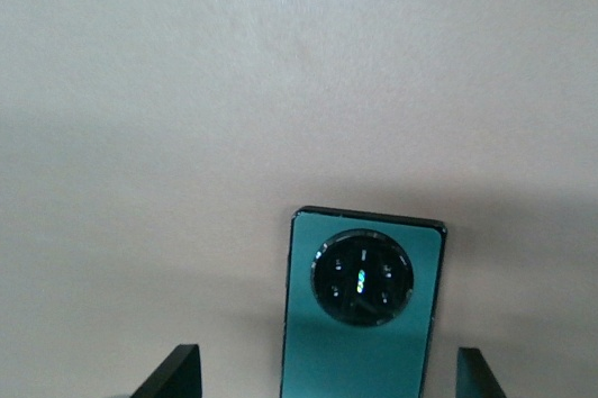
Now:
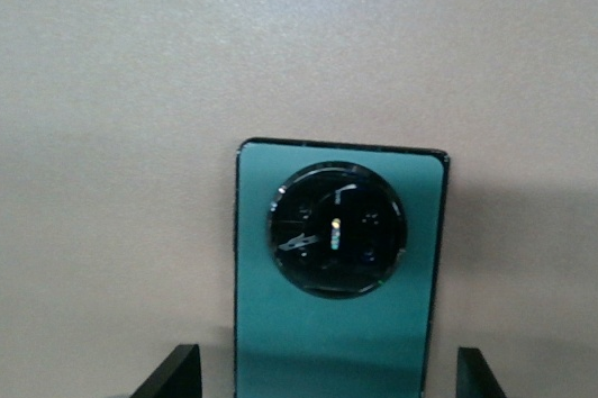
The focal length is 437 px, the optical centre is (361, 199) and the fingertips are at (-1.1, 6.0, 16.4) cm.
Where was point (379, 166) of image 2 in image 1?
[394, 234]
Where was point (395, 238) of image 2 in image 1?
[404, 285]
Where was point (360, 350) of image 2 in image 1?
[375, 365]
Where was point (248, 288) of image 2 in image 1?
[296, 315]
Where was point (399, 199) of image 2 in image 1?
[408, 256]
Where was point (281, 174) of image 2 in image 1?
[323, 236]
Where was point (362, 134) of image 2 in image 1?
[383, 204]
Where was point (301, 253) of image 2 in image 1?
[335, 293]
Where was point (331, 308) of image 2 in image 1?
[356, 334]
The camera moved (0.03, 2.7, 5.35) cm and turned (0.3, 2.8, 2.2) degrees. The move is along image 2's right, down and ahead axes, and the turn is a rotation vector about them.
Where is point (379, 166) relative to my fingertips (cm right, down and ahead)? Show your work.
In image 1: (394, 234)
Lens distortion: small
Corrected for the turn = (394, 234) rotated by (-0.3, -2.8, -2.2) degrees = (374, 235)
Parallax in y = 235 − 166 = 69 px
Pixels from centre = 235 − 199 = 36 px
Depth = (focal length × move down − pixels from centre × move ahead) / parallax = (437 × 2.7 − 36 × 5.35) / 69 = (1179.9 − 192.6) / 69 = 987.3 / 69 = 14.3 cm
Right of the camera = (x − centre x) × depth / focal length = (379 − 361) × 14.3 / 437 = 0.6 cm
Down from the camera = (y − centre y) × depth / focal length = (166 − 199) × 14.3 / 437 = -1.1 cm
Offset = (right, down, depth) − fingertips = (0.6, -1.1, 14.3) − (-1.1, 6.0, 16.4) = (1.7, -7.1, -2.1) cm
Would closing now pinch that exact spot? no
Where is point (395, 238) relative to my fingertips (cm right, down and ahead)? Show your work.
In image 1: (404, 285)
Lens distortion: small
Corrected for the turn = (404, 285) rotated by (-0.3, -2.8, -2.2) degrees = (386, 286)
Parallax in y = 286 − 238 = 48 px
Pixels from centre = 286 − 199 = 87 px
Depth = (focal length × move down − pixels from centre × move ahead) / parallax = (437 × 2.7 − 87 × 5.35) / 48 = (1179.9 − 465.45) / 48 = 714.45 / 48 = 14.9 cm
Right of the camera = (x − centre x) × depth / focal length = (395 − 361) × 14.9 / 437 = 1.2 cm
Down from the camera = (y − centre y) × depth / focal length = (238 − 199) × 14.9 / 437 = 1.3 cm
Offset = (right, down, depth) − fingertips = (1.2, 1.3, 14.9) − (-1.1, 6.0, 16.4) = (2.3, -4.7, -1.5) cm
Would closing now pinch that exact spot? no
